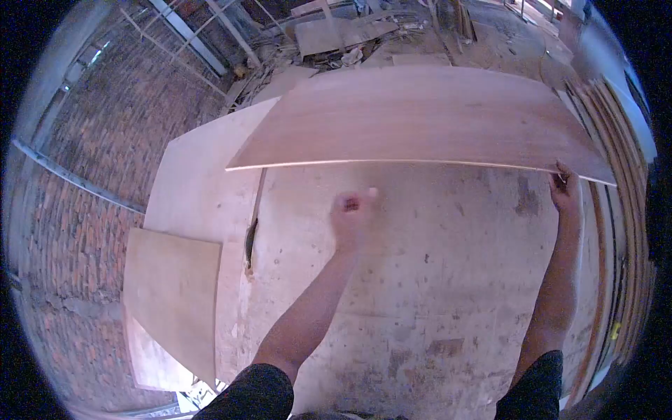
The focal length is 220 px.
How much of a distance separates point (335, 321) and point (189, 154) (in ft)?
3.40

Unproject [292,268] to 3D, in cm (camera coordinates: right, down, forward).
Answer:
(-11.7, 16.0, 59.4)

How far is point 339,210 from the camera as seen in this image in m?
0.42

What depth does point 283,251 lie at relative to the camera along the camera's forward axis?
615 mm

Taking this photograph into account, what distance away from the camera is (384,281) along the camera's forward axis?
19.66 inches

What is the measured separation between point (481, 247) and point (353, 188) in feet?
1.26

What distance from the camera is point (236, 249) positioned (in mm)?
665

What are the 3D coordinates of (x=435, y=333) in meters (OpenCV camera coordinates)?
(0.247, 0.294, 0.418)

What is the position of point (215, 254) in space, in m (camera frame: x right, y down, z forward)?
(-0.426, 0.154, 0.682)

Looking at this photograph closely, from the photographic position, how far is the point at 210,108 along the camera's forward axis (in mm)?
2177

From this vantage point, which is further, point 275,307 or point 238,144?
point 238,144

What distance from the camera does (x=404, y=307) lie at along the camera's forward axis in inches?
18.18

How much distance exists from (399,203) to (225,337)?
0.71m

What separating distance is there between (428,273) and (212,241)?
2.362 feet

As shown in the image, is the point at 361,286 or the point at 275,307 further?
the point at 275,307

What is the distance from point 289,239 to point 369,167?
1.023ft

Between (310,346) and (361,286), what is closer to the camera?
(310,346)

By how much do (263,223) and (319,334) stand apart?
42.4 centimetres

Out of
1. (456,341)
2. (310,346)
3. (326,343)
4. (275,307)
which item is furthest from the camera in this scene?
(275,307)

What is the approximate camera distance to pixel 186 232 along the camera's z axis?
784 mm

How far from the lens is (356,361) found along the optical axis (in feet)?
1.49

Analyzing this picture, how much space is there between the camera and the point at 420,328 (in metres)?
0.43

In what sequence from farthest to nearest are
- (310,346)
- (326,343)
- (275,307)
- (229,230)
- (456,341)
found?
(229,230), (275,307), (326,343), (456,341), (310,346)
